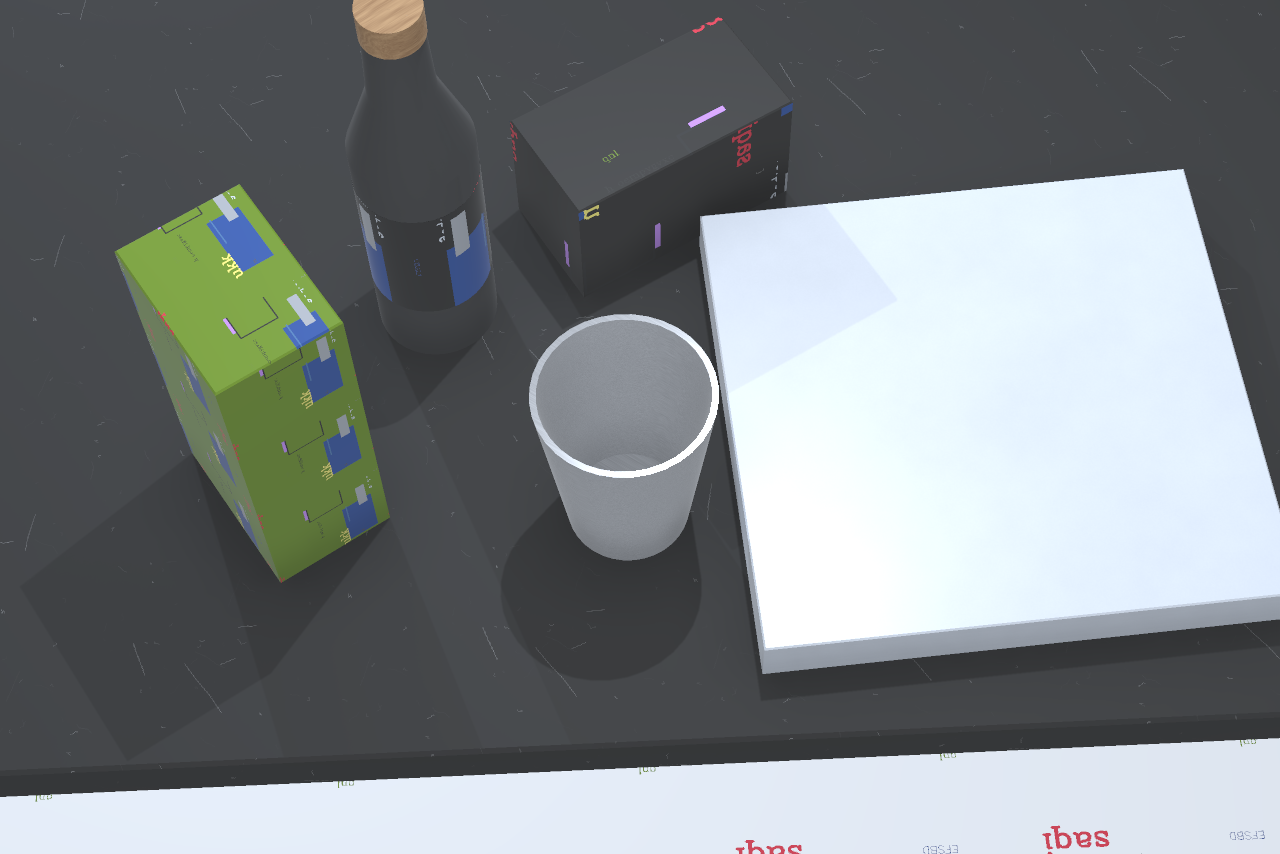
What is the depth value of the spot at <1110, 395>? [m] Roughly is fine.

Roughly 1.08 m

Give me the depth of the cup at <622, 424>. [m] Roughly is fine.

Roughly 1.08 m

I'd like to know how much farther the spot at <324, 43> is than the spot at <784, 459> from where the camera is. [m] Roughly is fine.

Roughly 0.17 m

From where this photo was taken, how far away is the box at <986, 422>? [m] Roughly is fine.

Roughly 1.07 m

